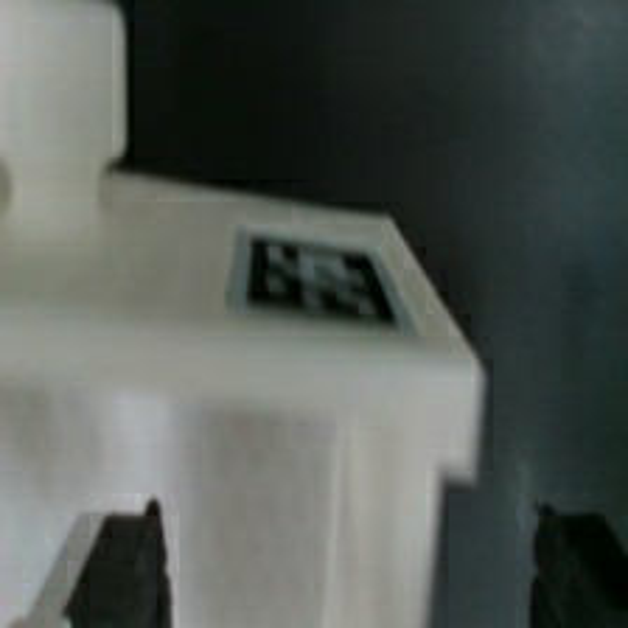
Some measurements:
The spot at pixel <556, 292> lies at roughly 10.5 centimeters from the camera.
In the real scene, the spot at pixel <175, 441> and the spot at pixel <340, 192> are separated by 5.0 centimeters, point to point.
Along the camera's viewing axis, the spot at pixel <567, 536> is 7.7 centimeters out.
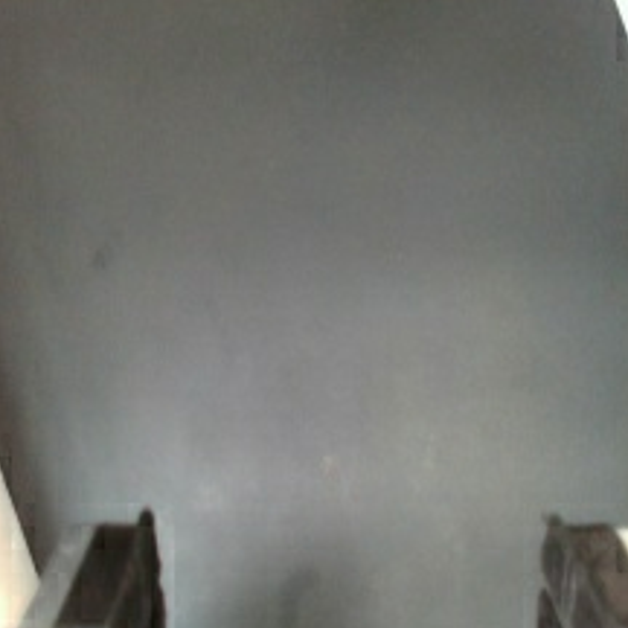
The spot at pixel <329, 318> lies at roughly 15.5 centimeters from the camera.
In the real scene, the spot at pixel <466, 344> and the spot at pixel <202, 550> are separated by 10.8 centimeters, point to point.
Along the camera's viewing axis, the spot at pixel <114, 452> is 17.0 centimeters out.
